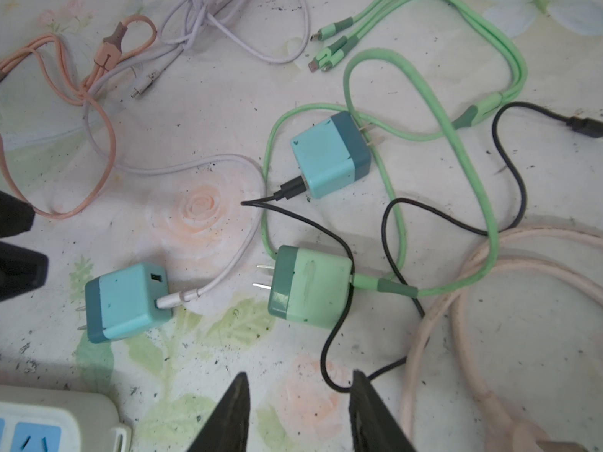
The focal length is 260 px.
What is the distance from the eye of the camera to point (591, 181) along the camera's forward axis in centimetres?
16.8

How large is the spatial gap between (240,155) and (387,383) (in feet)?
0.614

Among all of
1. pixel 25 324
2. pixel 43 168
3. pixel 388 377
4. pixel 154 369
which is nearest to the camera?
pixel 388 377

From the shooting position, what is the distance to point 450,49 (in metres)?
0.212

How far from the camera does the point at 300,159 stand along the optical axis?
6.95 inches

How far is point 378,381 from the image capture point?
0.154 meters

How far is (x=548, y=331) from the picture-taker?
0.148 metres

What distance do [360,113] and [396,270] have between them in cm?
11.5

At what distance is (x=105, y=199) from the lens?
0.223 meters

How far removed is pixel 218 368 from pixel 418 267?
0.148 m

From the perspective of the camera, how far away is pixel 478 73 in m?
0.202

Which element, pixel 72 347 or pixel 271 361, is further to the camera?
pixel 72 347

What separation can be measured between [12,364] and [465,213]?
35.5 centimetres

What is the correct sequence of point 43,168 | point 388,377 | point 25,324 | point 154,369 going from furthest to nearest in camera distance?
point 43,168 → point 25,324 → point 154,369 → point 388,377

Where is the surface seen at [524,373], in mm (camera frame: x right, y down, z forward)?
(128, 79, 144)

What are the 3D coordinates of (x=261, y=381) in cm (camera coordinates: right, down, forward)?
(-2.6, 9.6, 16.3)

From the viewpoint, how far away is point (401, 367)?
0.154 m

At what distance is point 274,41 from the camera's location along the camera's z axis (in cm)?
24.3

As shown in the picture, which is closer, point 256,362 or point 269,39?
point 256,362

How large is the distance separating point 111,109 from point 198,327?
0.217 meters

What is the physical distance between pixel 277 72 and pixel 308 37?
0.042 m

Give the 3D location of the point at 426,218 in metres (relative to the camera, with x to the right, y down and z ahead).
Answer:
(0.086, -0.004, 0.177)
